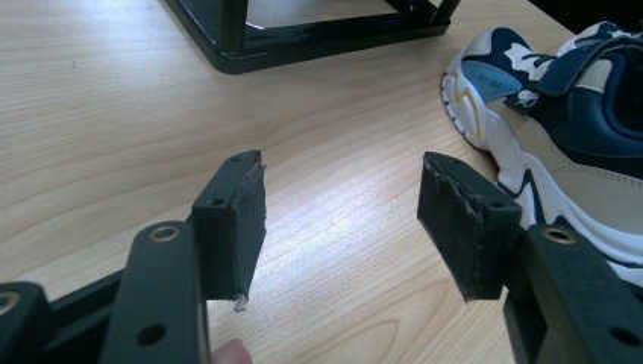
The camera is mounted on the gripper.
Find the depth of pixel x=621, y=205. Report lengths in millimeters.
=> 165
How far is pixel x=435, y=114 from where the picture was taken? Report lengths in millimeters.
=> 261
How far do you reckon pixel x=472, y=84 is from pixel x=492, y=346? Report lengths in millimeters.
=> 184
Tell me which of pixel x=381, y=26 and pixel x=530, y=179 sits nearer to the lens.
=> pixel x=530, y=179
How far away from the viewer does pixel x=472, y=84 sit? Report lengths in millimeters.
=> 252
how much further back is pixel x=138, y=87 compared to pixel x=492, y=346
Report lengths in millimeters.
=> 28
